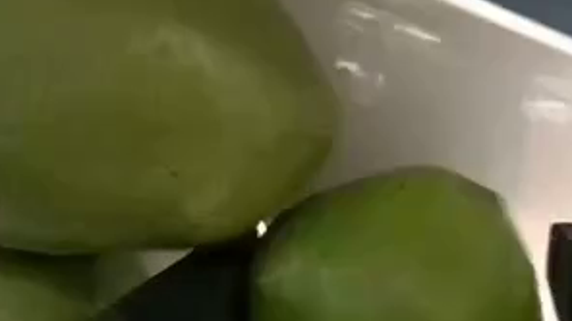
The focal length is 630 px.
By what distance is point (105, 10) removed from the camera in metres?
0.080

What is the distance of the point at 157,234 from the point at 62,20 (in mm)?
29

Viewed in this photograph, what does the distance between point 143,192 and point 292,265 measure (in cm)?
2.3

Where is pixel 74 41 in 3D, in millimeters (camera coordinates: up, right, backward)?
(14, -25, -78)

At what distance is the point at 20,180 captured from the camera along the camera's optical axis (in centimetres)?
7.6

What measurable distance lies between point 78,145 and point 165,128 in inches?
0.40

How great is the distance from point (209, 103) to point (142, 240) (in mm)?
21

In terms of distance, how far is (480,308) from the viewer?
0.084 metres

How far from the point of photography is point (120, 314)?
0.242 feet

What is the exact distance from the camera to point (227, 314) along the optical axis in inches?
3.42

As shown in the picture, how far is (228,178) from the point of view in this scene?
0.276ft

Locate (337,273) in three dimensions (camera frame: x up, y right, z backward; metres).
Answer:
(-0.015, 0.007, -0.084)

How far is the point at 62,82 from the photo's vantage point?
0.075m

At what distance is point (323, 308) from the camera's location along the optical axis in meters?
0.083

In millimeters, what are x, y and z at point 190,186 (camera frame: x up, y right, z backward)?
(-3, -12, -83)

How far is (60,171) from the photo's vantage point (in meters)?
0.075

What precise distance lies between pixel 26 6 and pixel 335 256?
1.96 inches
